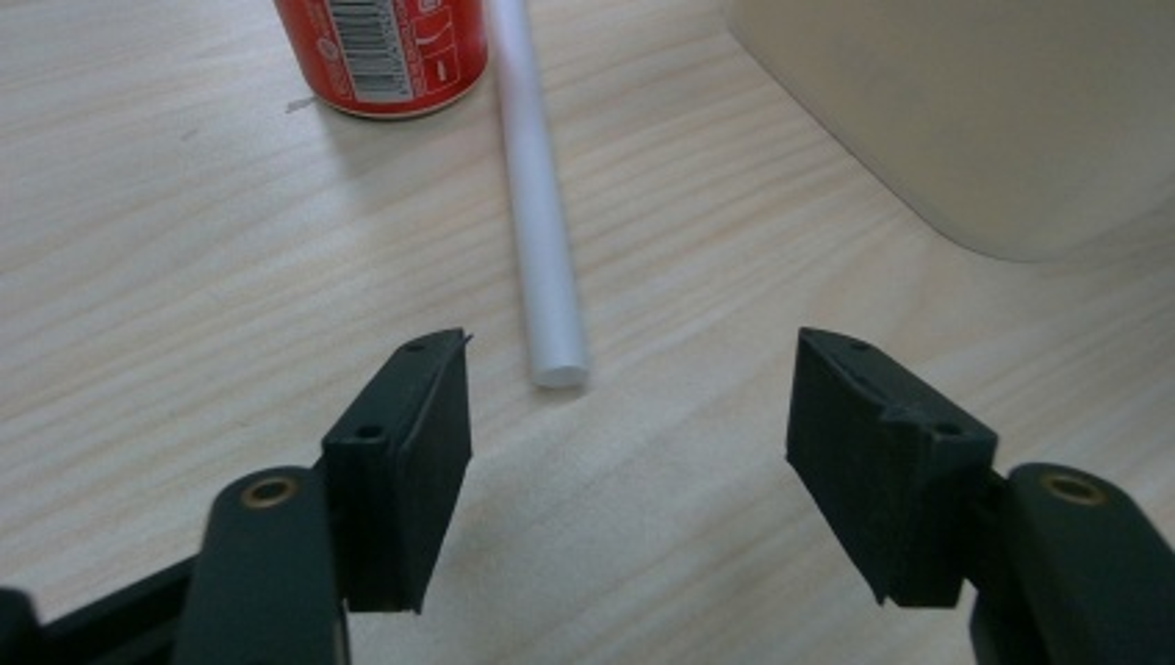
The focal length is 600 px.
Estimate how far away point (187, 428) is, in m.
0.13
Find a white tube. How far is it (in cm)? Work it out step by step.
Position in the image: (541, 231)
Edge pixels: (513, 196), (557, 190)
Apparent size = sqrt((557 - 513)^2 + (196 - 190)^2) = 44 px
True size ≈ 1.2 cm
Depth = focal length * true size / apparent size = 600 * 1.2 / 44 = 16.4 cm
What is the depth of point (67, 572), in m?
0.11
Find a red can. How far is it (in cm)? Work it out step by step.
Position in the image: (394, 54)
Edge pixels: (297, 59), (486, 59)
Apparent size = 486 - 297 = 189 px
True size ≈ 5.2 cm
Depth = focal length * true size / apparent size = 600 * 5.2 / 189 = 16.5 cm
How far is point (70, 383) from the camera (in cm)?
12.9
